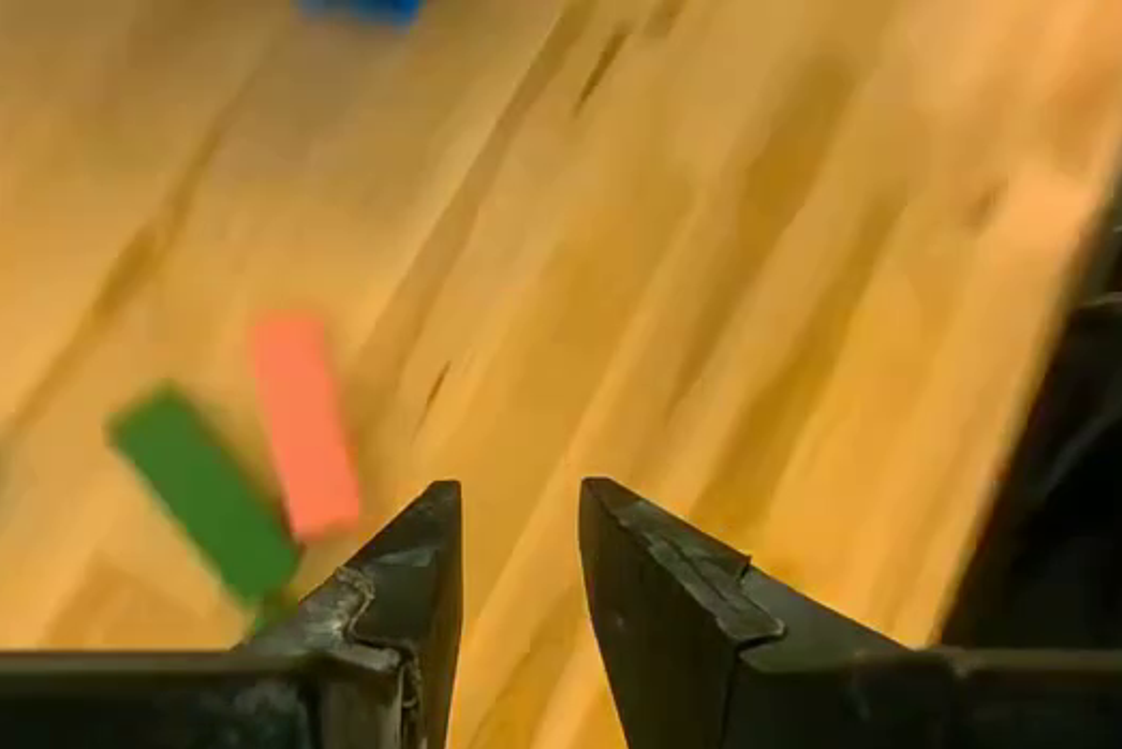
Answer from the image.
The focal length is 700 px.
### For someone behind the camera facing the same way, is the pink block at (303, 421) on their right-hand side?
No.

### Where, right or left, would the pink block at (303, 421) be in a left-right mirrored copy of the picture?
Right.

